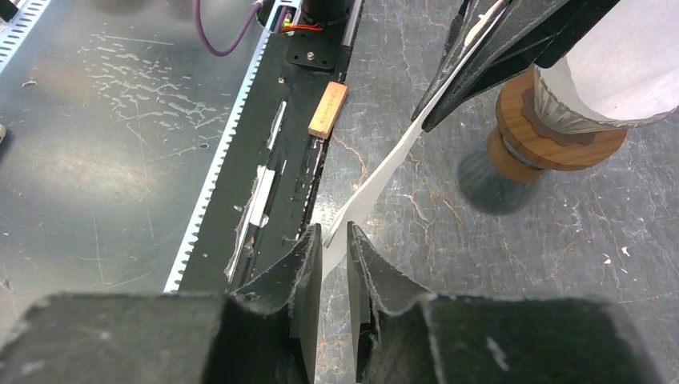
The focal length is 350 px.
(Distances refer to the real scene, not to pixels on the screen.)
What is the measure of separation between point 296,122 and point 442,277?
25.3cm

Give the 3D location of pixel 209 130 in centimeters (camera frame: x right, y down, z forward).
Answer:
(-16.3, -8.0, 43.8)

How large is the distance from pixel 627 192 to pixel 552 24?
1.141 feet

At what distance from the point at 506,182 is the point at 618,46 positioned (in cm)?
19.5

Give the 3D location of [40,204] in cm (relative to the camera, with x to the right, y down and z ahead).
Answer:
(-35.1, 1.3, 40.4)

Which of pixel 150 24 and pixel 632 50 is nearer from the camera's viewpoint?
pixel 632 50

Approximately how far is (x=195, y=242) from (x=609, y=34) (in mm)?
409

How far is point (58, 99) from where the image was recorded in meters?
0.457

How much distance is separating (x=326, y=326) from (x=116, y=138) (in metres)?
0.348

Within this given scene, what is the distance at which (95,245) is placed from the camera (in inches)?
15.24

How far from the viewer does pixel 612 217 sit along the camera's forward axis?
392 mm

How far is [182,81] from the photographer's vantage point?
1.527 feet

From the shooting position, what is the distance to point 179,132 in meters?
0.437

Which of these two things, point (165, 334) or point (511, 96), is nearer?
point (165, 334)

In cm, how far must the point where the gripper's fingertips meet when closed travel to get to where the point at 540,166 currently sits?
21.9

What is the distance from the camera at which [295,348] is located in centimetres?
6.2

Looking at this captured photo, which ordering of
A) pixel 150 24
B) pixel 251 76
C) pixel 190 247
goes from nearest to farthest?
pixel 190 247
pixel 251 76
pixel 150 24

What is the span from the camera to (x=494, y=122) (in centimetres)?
43.8

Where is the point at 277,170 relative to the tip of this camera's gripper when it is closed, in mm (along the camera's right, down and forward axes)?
(-71, -45, 269)

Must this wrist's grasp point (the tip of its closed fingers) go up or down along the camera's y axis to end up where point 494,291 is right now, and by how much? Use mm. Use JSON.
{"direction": "down", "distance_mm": 88}

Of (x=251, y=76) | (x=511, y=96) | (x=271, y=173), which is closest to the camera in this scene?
(x=511, y=96)

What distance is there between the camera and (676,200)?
39.8 centimetres

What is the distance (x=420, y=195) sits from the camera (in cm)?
40.5

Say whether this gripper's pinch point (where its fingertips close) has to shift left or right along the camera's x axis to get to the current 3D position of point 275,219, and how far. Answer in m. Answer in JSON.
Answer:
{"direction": "left", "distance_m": 0.070}

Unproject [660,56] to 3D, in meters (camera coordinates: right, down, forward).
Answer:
(0.212, -0.090, 0.226)

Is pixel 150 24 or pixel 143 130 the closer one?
pixel 143 130

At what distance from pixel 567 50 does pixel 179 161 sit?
1.309 feet
